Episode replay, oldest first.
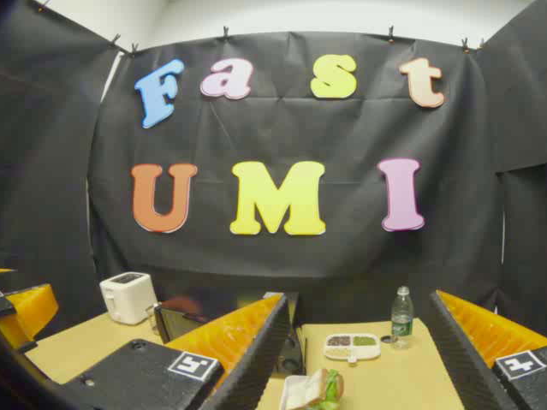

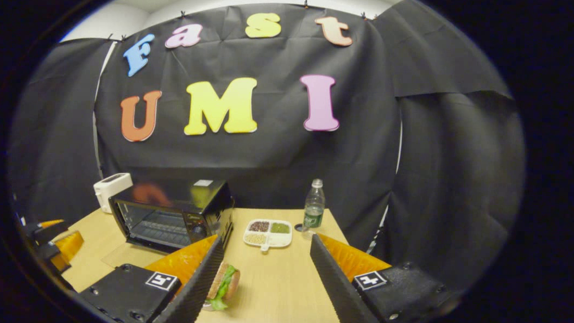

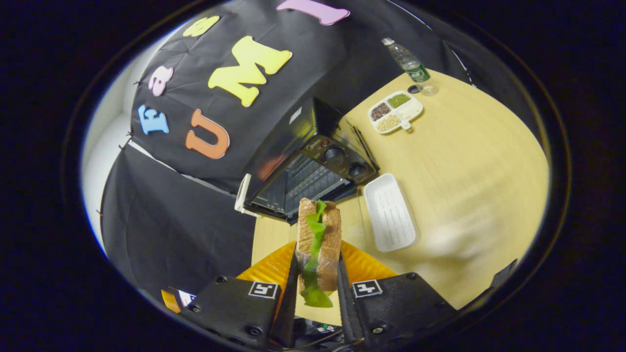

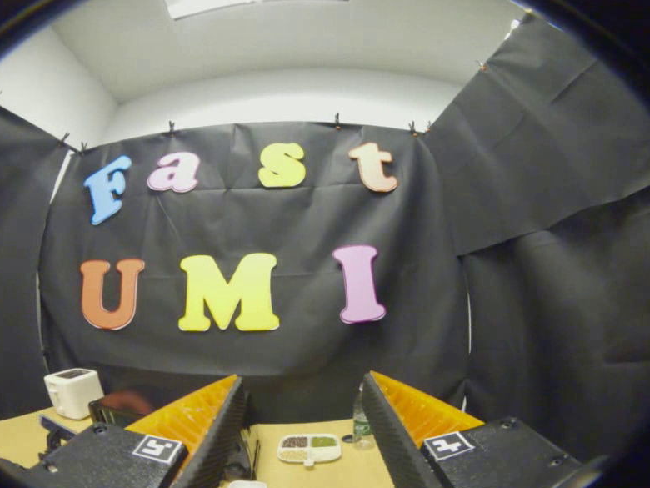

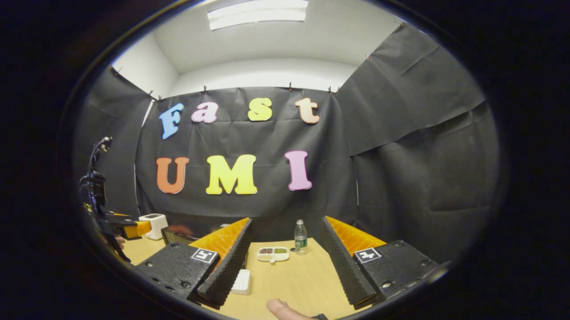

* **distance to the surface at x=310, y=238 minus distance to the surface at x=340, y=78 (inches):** -25.6
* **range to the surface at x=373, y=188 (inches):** 31.9
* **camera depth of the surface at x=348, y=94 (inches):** 40.6
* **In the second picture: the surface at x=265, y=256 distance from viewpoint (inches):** 17.5
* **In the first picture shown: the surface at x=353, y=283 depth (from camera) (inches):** 37.9
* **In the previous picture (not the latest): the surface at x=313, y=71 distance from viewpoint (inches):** 63.7
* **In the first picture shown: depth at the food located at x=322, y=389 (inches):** 15.0
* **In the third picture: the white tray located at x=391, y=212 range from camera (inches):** 10.9
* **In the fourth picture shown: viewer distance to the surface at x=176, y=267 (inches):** 34.0
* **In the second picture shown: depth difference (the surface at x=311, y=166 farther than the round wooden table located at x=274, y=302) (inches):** 21.9
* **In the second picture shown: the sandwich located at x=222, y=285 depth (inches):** 8.0
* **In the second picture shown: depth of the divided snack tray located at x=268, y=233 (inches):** 22.0
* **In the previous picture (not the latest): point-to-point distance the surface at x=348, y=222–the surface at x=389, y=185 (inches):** 11.2
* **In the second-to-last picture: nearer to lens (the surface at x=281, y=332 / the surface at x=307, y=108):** surface at x=281, y=332
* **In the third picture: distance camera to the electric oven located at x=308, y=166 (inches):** 21.0
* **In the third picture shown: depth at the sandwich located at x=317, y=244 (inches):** 4.0
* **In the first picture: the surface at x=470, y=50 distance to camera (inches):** 36.5
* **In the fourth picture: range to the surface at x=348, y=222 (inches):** 40.7
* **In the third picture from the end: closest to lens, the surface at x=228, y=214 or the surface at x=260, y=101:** surface at x=260, y=101
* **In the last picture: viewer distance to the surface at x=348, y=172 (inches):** 41.2
